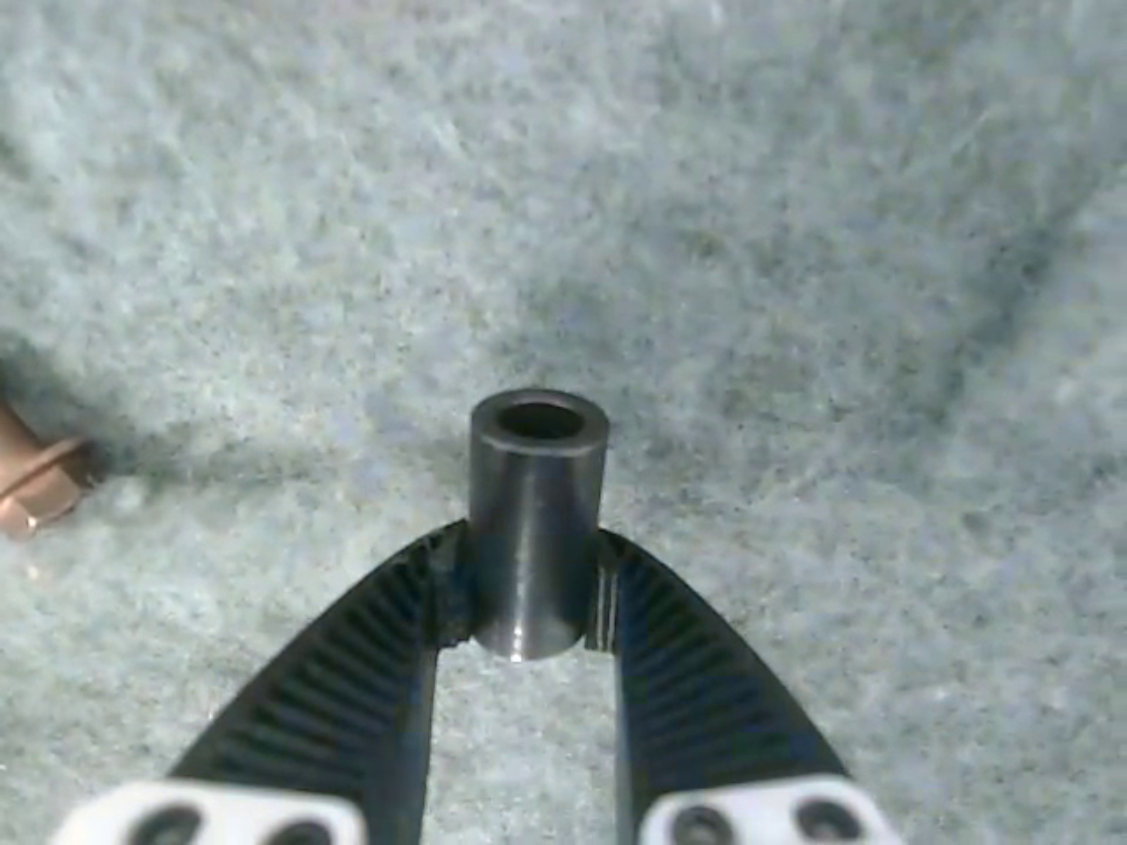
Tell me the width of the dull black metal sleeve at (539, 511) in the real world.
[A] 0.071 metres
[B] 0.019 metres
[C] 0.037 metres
[B] 0.019 metres
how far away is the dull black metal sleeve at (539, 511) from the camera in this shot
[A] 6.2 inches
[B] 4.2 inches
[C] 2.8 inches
[B] 4.2 inches
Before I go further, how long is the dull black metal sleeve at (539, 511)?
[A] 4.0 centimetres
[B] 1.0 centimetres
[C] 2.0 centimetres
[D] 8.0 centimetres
[A] 4.0 centimetres
